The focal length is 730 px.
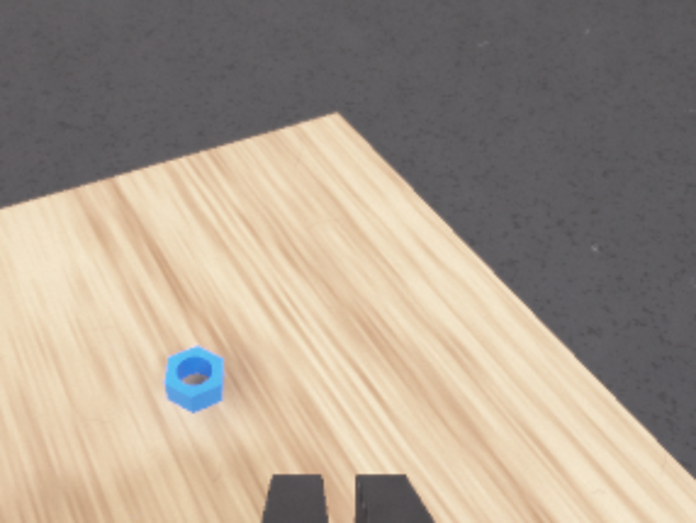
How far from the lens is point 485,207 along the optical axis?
28.0 centimetres

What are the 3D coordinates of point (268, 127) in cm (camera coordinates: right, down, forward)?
(-3.4, -5.5, 30.6)

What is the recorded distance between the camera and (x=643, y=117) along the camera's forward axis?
331 millimetres

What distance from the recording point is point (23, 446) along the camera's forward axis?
190 millimetres

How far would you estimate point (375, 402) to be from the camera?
0.211m

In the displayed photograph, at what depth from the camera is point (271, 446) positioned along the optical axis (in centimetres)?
19.8

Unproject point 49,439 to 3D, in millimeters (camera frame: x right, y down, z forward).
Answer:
(-83, 49, 192)

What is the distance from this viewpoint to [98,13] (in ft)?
1.196

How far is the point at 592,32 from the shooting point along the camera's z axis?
0.383 meters

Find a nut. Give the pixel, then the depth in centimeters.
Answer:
(195,366), 21.0 centimeters

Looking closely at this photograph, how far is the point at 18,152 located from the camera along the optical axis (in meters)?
0.282
